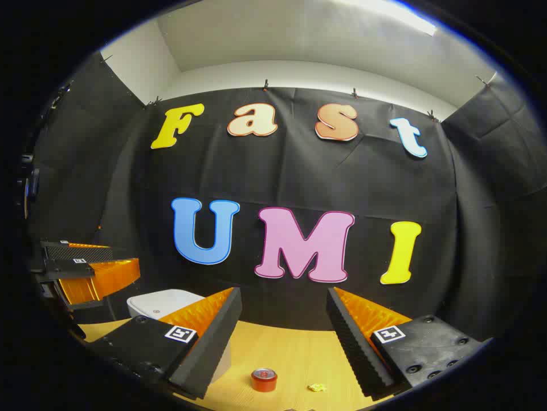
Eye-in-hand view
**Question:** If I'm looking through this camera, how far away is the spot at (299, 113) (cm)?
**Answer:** Maybe 52.0 centimetres.

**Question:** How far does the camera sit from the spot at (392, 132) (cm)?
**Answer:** It's roughly 47.2 centimetres from the lens.

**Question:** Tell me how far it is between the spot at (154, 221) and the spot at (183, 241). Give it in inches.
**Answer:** I get 6.1 inches.

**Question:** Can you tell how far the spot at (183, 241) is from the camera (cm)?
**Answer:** Its depth is about 51.2 centimetres.

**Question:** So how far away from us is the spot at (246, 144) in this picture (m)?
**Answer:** Around 0.522 metres.

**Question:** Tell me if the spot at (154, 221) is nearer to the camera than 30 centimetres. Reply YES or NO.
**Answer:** NO.

